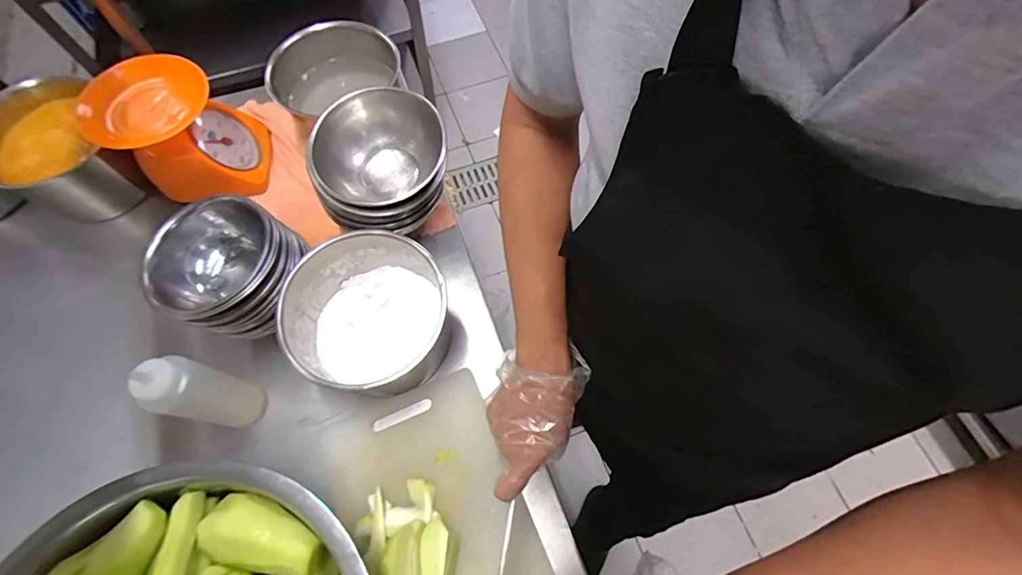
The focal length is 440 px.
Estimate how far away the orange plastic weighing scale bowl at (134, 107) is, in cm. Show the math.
Edges: (76, 120), (208, 80)
Physical size ~ 19.2 cm
Apparent size = sqrt((208 - 76)**2 + (120 - 80)**2) = 138 px
Depth = focal length * physical size / apparent size = 440 * 19.2 / 138 = 61.2 cm
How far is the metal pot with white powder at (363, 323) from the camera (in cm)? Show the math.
Edges: (276, 313), (449, 313)
Physical size ~ 22.3 cm
Apparent size = 449 - 276 = 173 px
Depth = focal length * physical size / apparent size = 440 * 22.3 / 173 = 56.7 cm
